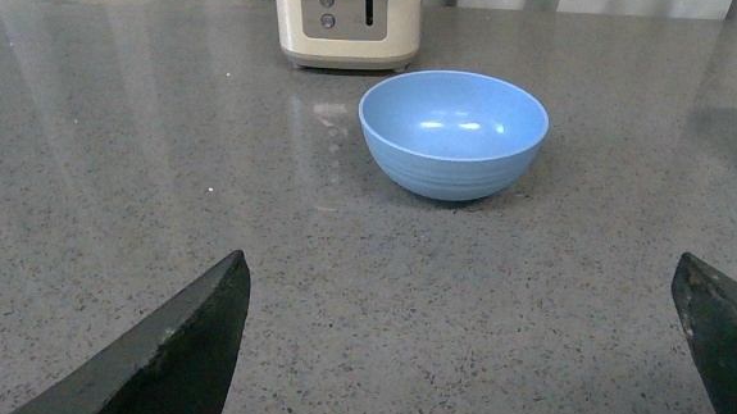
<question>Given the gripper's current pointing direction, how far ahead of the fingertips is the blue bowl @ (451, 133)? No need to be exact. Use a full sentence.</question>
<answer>For the fingertips to be even with the blue bowl @ (451, 133), the arm must advance 30 centimetres.</answer>
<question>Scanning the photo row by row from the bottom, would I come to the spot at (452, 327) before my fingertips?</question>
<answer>Yes.</answer>
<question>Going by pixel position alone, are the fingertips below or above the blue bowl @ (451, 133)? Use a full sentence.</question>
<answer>The fingertips appear below the blue bowl @ (451, 133) in the picture.</answer>
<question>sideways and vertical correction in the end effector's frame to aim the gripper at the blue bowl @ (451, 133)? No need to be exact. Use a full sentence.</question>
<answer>In the end effector's frame, pointing the fingers straight at the blue bowl @ (451, 133) calls for a shift of 3 centimetres right and 12 centimetres down.</answer>
